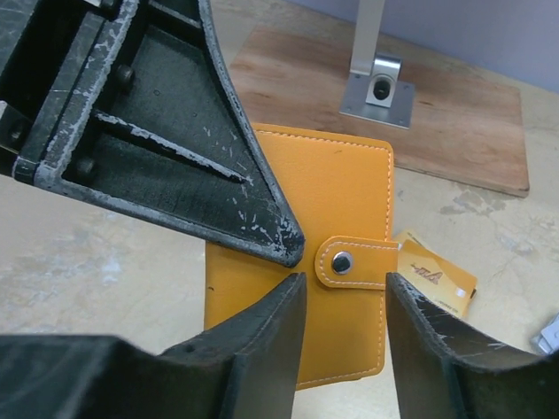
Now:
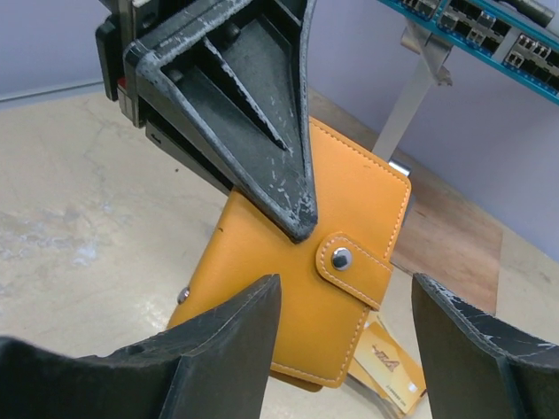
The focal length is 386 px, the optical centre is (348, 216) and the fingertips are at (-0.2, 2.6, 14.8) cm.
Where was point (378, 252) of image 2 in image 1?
[377, 237]
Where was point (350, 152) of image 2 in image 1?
[314, 143]
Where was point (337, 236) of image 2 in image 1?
[330, 244]
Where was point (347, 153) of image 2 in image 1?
[312, 146]
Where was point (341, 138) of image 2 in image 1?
[299, 132]
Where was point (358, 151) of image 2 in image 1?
[322, 138]
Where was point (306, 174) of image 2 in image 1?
[275, 197]
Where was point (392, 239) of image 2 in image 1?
[388, 215]
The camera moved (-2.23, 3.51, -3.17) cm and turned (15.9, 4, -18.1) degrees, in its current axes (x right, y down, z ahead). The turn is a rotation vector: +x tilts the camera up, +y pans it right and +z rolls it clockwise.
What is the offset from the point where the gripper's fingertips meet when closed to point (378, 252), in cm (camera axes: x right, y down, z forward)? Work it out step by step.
Match in image 1: (377, 237)
Lens distortion: small
Corrected for the turn = (377, 237) rotated by (-15.9, -4, 18.1) degrees = (325, 351)
Parallax in y = 351 − 252 = 99 px
Pixels from centre = 351 − 216 = 135 px
Depth = (focal length × move down − pixels from centre × move ahead) ÷ parallax = (386 × 3.51 − 135 × (-3.17)) ÷ 99 = (1354.86 − (-427.95)) ÷ 99 = 1782.81 ÷ 99 = 18.0 cm
Right of the camera = (x − centre x) × depth ÷ focal length = (378 − 348) × 18.0 ÷ 386 = 1.4 cm
Down from the camera = (y − centre y) × depth ÷ focal length = (252 − 216) × 18.0 ÷ 386 = 1.7 cm
Offset = (right, down, depth) − fingertips = (1.4, 1.7, 18.0) − (-0.2, 2.6, 14.8) = (1.6, -0.9, 3.2) cm
Between the fingers? no
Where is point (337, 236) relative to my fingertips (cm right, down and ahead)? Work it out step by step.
Match in image 1: (330, 244)
Lens distortion: small
Corrected for the turn = (330, 244) rotated by (-15.9, -4, 18.1) degrees = (275, 343)
Parallax in y = 343 − 236 = 107 px
Pixels from centre = 343 − 216 = 127 px
Depth = (focal length × move down − pixels from centre × move ahead) ÷ parallax = (386 × 3.51 − 127 × (-3.17)) ÷ 107 = (1354.86 − (-402.59)) ÷ 107 = 1757.45 ÷ 107 = 16.4 cm
Right of the camera = (x − centre x) × depth ÷ focal length = (337 − 348) × 16.4 ÷ 386 = -0.5 cm
Down from the camera = (y − centre y) × depth ÷ focal length = (236 − 216) × 16.4 ÷ 386 = 0.8 cm
Offset = (right, down, depth) − fingertips = (-0.5, 0.8, 16.4) − (-0.2, 2.6, 14.8) = (-0.3, -1.8, 1.6) cm
Between the fingers? no
